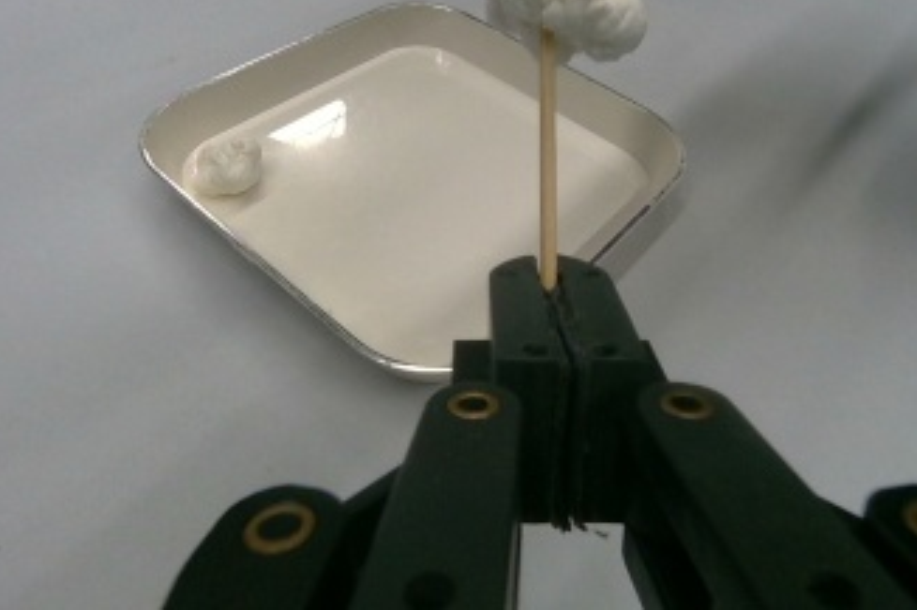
<question>width of the white cotton wad near (220, 170)? A rough figure will do.</question>
<answer>2 cm</answer>
<question>Which of these two is further from the camera: the white square tray, the white cotton wad near (220, 170)?</question>
<answer>the white square tray</answer>
<question>Report the point-to-point distance between the white square tray near (386, 111) and the white cotton wad near (220, 170). A rough figure will do.</question>
<answer>7 cm</answer>
